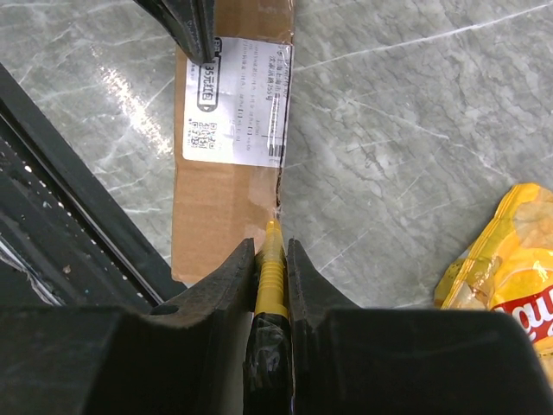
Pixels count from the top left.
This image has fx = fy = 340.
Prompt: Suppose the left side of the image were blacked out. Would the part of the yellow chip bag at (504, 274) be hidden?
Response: no

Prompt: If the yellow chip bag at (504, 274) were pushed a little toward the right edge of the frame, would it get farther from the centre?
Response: yes

